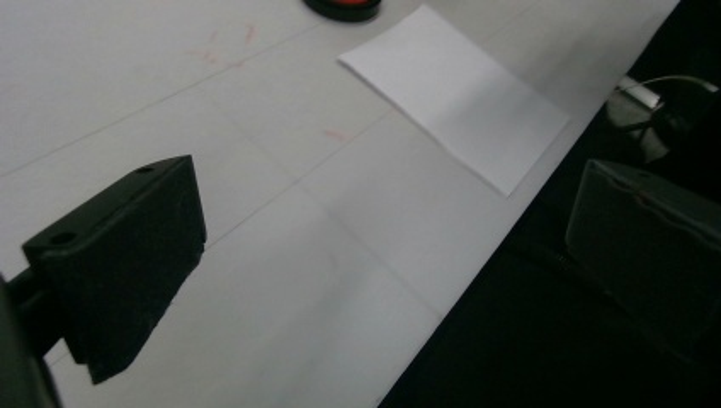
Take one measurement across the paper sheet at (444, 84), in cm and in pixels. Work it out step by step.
Real size ≈ 14.9 cm
Edge pixels: (381, 35), (538, 157)
Apparent size = √((538 - 381)² + (157 - 35)²) = 199 px
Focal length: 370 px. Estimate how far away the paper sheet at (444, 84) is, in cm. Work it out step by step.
Depth = focal length · real size / apparent size = 370 · 14.9 / 199 = 27.7 cm
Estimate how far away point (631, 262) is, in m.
0.062
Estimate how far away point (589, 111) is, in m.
0.298
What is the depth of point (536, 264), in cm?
23.8
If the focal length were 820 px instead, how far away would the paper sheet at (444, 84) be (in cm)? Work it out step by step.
Depth = focal length · real size / apparent size = 820 · 14.9 / 199 = 61.4 cm
